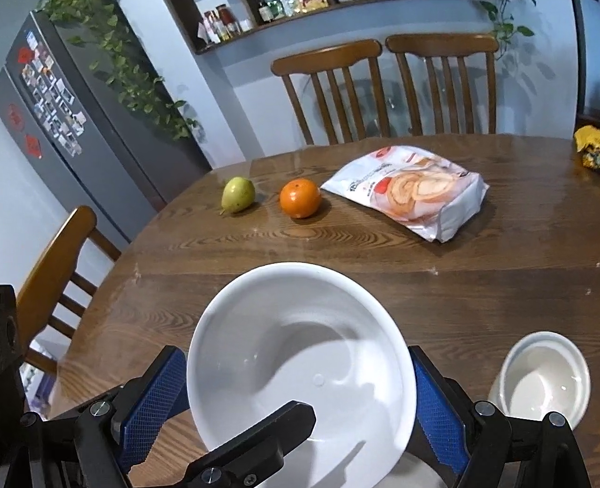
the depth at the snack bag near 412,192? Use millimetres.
about 317 mm

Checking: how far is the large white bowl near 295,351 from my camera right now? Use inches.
about 5.9 in

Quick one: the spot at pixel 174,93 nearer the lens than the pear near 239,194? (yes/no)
no

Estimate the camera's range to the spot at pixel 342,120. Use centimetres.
about 110.9 cm

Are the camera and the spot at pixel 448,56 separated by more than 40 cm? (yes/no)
yes

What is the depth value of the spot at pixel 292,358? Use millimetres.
about 149 mm

